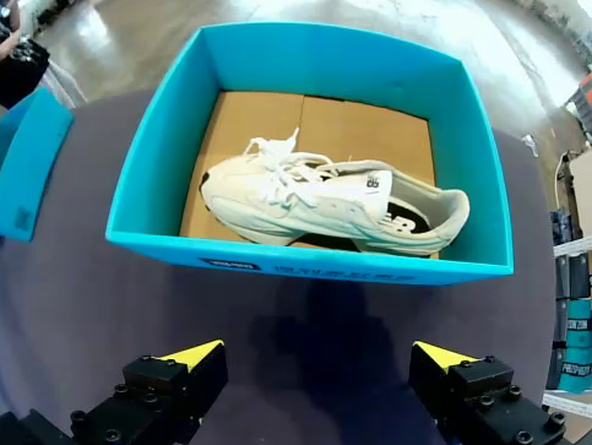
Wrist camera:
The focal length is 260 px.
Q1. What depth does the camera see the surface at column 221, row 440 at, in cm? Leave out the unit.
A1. 24.3

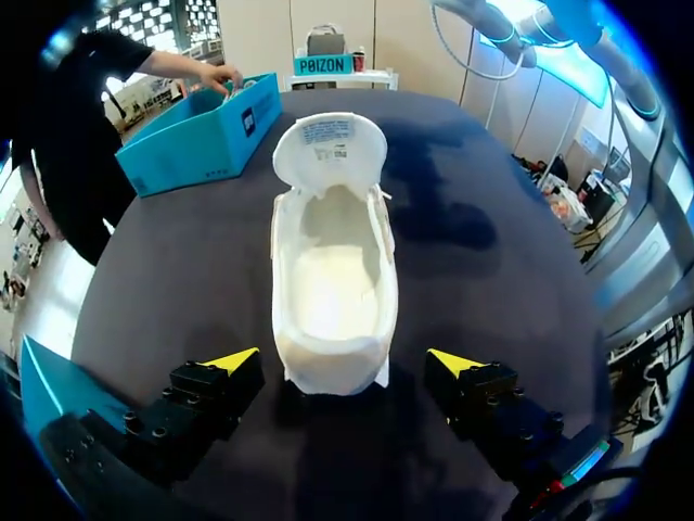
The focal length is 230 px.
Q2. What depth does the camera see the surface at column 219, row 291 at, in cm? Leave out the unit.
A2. 24.1

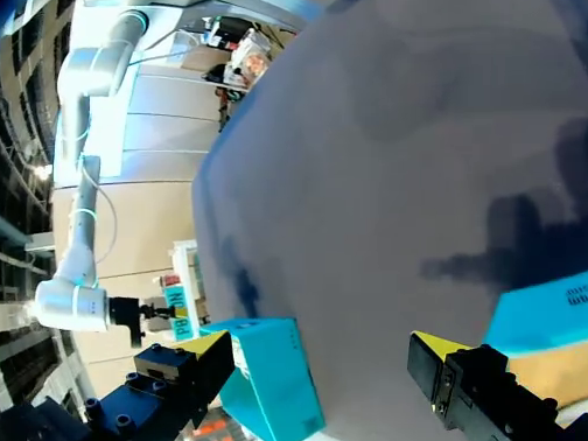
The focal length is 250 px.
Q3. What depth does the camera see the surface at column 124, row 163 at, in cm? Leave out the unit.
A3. 185.3

